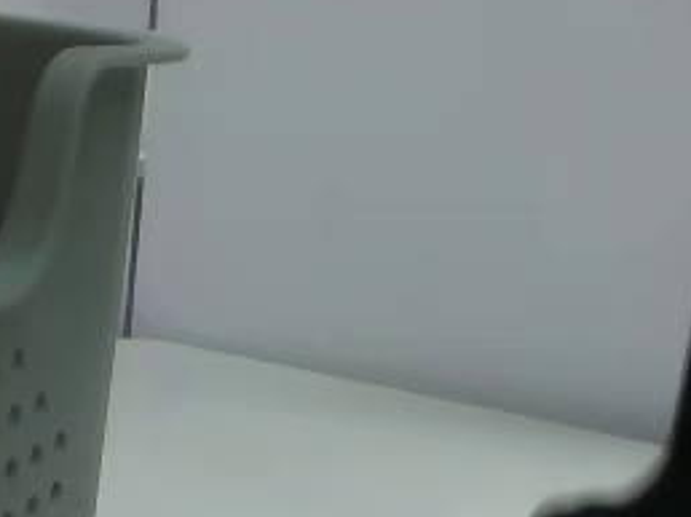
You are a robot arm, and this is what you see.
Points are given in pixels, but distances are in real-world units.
Measure how far the spot at (673, 30) and the spot at (437, 381) are from each other. Round it. Write numbers in words. Twenty centimetres.
distance from camera to the spot at (611, 352)? Round it. Write numbers in words. Eighty centimetres.
depth of the spot at (437, 381)
Round it. Write numbers in words. Eighty-two centimetres.
From where this photo was taken, how far away is the spot at (1, 502)? Round it. Write numbers in words. Twenty-eight centimetres.
What's the range from the camera to the spot at (673, 30)? Round it. Write numbers in words. Seventy-seven centimetres.
